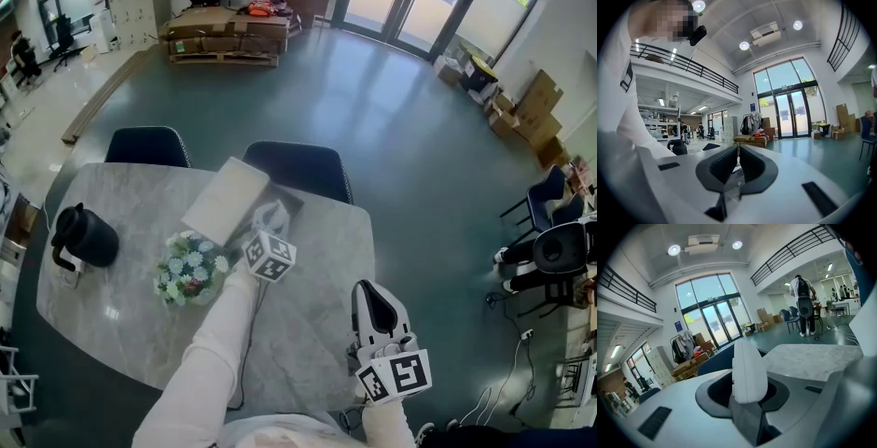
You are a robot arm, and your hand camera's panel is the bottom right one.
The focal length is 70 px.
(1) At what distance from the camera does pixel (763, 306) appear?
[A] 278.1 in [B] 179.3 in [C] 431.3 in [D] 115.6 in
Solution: [B]
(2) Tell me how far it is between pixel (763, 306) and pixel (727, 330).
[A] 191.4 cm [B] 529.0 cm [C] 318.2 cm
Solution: [C]
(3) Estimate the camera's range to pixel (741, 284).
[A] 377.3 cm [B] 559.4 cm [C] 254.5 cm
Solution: [A]
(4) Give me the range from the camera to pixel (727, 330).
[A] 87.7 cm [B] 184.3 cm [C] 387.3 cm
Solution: [C]
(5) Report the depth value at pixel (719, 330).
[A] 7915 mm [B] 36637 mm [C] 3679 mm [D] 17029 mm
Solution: [C]
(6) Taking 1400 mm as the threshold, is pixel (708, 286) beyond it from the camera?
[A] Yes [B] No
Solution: [A]
